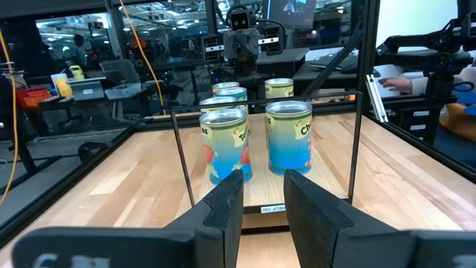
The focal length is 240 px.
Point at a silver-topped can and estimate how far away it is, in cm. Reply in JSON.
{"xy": [278, 85], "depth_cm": 53.8}
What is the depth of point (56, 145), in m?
3.238
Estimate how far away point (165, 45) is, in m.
3.071
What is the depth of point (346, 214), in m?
0.065
